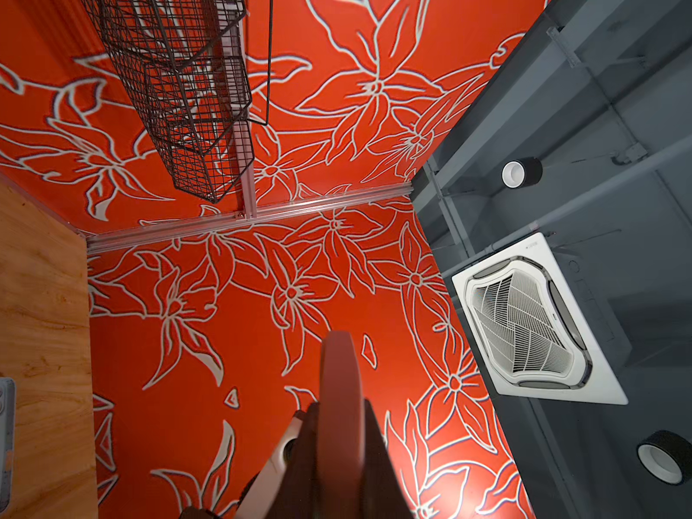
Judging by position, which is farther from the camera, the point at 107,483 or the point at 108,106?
the point at 107,483

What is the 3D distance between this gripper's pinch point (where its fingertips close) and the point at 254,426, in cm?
72.4

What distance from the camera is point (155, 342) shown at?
0.701 m

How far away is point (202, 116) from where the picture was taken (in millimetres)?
481

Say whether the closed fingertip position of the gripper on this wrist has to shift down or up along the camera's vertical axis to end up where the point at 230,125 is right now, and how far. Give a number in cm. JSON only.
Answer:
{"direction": "up", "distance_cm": 26.4}

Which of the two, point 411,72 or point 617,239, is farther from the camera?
point 617,239

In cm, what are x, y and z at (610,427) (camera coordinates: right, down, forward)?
(211.1, 125.6, 248.3)

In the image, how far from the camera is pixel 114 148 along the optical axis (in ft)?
1.642

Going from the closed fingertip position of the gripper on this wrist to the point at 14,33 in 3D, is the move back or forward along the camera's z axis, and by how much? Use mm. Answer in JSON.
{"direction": "forward", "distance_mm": 220}

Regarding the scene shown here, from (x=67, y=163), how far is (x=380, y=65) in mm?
587

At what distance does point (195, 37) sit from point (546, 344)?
2.298 meters

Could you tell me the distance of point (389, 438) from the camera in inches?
30.28

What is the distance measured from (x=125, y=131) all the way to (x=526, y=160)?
78.19 inches

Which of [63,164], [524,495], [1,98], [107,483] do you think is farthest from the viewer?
[524,495]

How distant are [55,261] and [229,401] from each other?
455 millimetres

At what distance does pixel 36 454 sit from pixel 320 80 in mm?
708

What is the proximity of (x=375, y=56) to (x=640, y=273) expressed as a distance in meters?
2.503

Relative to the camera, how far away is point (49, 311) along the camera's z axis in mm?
495

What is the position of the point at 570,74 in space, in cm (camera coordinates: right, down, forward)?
(148.4, -115.3, 196.2)

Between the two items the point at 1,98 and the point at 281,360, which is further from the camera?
the point at 281,360

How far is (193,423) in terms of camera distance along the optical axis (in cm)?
67.5

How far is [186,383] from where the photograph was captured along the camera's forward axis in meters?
0.693

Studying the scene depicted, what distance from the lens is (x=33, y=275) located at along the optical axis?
18.68 inches

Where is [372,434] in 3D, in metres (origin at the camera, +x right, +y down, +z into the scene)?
(0.007, 0.043, 0.078)

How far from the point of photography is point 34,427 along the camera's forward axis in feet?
1.391

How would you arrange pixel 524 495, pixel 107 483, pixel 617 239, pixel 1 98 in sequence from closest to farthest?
1. pixel 1 98
2. pixel 107 483
3. pixel 524 495
4. pixel 617 239

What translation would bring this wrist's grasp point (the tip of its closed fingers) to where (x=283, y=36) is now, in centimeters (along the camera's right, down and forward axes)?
(-8.8, -35.8, 32.2)
